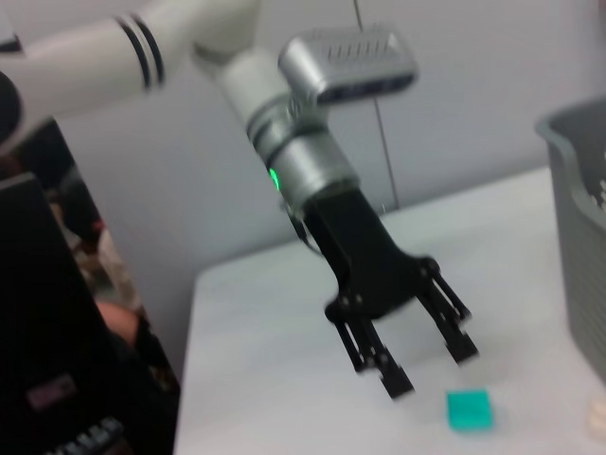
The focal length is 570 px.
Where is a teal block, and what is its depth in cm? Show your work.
Pixel: (469, 409)
Edge pixels: (447, 412), (491, 409)
Apparent size = sqrt((491 - 447)^2 + (412 - 409)^2) = 44 px
True size ≈ 3.3 cm
Depth = focal length * true size / apparent size = 570 * 3.3 / 44 = 42.8 cm
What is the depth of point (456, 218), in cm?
73.1
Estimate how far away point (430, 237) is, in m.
0.708
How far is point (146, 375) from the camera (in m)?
1.068
